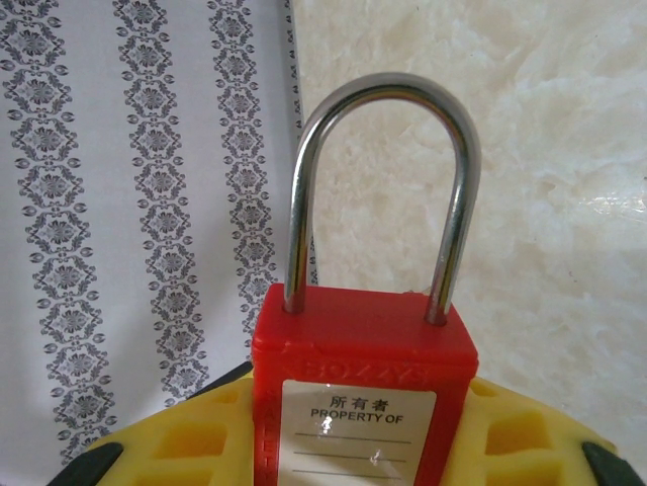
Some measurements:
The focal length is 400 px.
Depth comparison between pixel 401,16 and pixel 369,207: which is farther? Pixel 369,207
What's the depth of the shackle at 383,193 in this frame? 18.3 inches
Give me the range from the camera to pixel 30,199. 19.7 inches
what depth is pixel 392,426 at 2.8 inches
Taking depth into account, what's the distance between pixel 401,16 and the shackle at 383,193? 7.3 inches
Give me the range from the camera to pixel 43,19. 19.8 inches
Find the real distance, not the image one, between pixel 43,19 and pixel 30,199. 9.1 inches
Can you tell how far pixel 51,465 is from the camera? 20.4 inches
